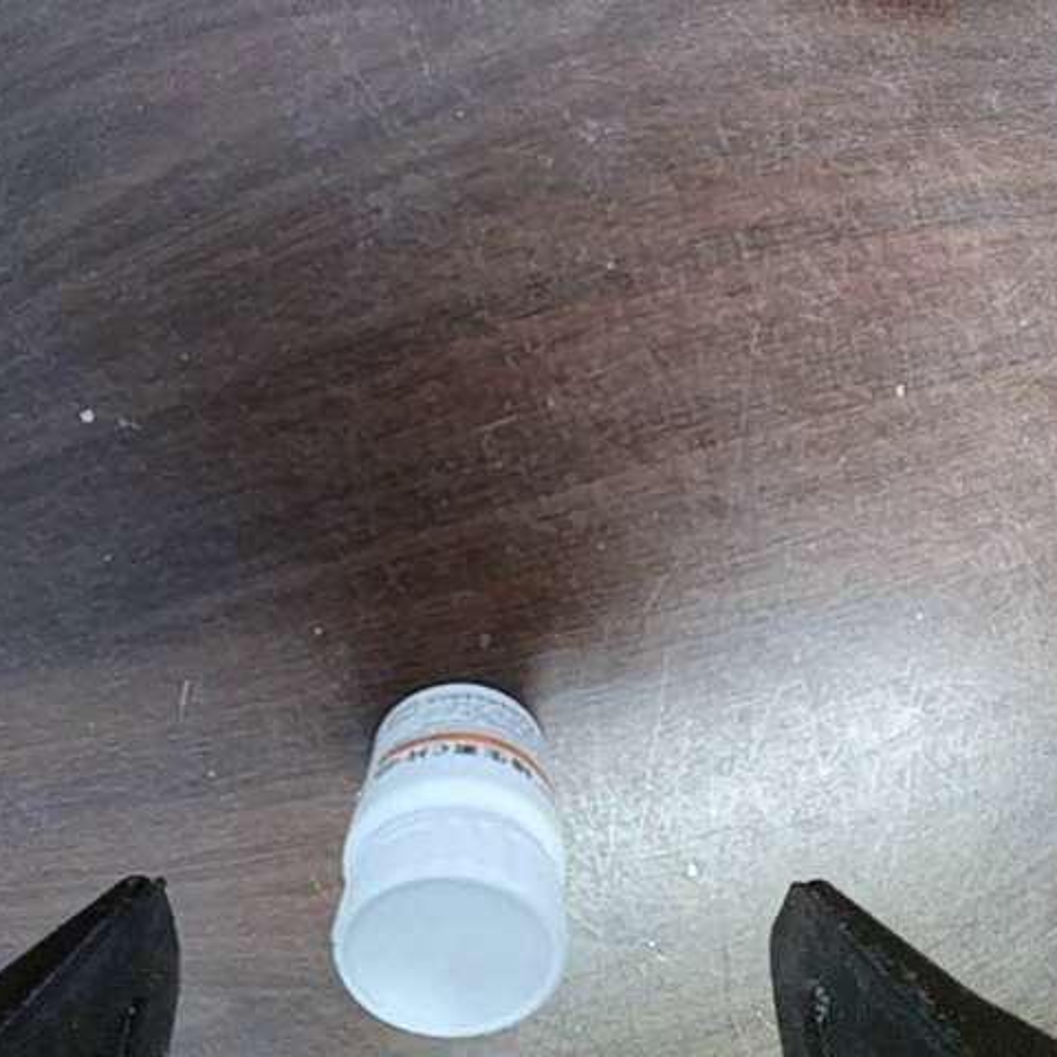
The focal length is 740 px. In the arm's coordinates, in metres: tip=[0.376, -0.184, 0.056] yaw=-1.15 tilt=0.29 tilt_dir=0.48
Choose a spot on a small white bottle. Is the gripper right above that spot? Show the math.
Small white bottle: at (452, 914)
Where the gripper would land: (477, 935)
Gap right in the picture ~ -0.003 m
Gap up in the picture ~ 0.010 m
Picture right, in the arm's axes = (cos(yaw), sin(yaw)) = (cos(-1.15), sin(-1.15)) = (0.408, -0.913)
Picture up, in the arm's axes = (-sin(yaw), cos(yaw)) = (0.913, 0.408)
Move = gap right * picture right + gap up * picture up = -0.003 * (0.408, -0.913) + 0.010 * (0.913, 0.408) = (0.008, 0.007) m
Goal = tip + move = (0.376, -0.184) + (0.008, 0.007) = (0.384, -0.177) m
Length of the move = sqrt(0.008**2 + 0.007**2) = 0.011 m
Lined up (within 0.02 m)? 0.011 < 0.02, so yes
